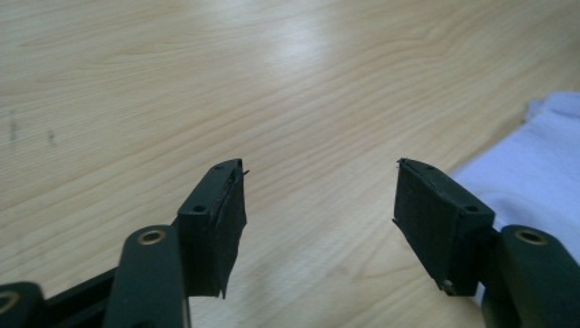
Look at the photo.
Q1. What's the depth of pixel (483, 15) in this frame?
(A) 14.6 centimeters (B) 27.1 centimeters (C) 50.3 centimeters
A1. B

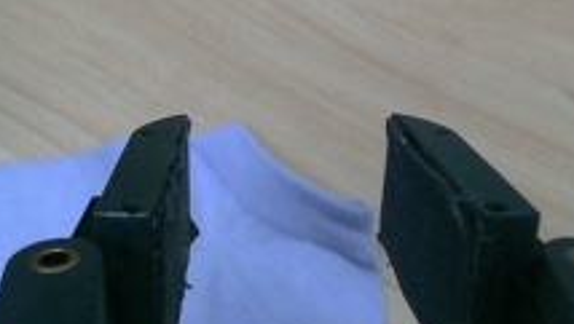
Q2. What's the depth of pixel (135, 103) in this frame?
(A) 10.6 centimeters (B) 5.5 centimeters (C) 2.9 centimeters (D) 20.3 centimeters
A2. D

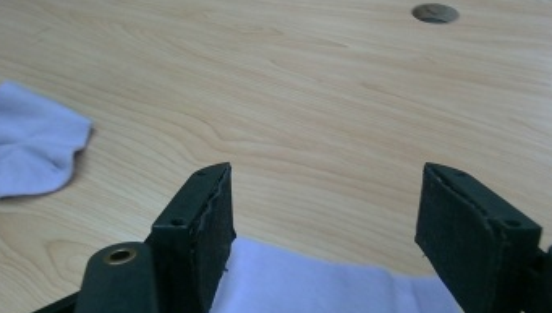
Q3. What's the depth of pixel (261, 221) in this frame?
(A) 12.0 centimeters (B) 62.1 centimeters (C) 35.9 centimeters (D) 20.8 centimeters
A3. D

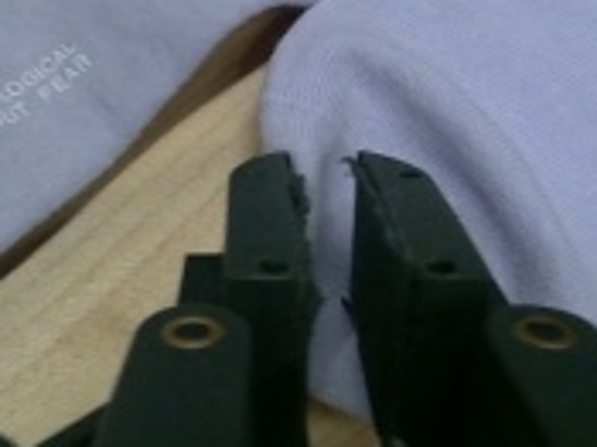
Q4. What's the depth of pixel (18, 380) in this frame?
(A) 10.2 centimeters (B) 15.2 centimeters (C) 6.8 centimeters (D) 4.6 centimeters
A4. A

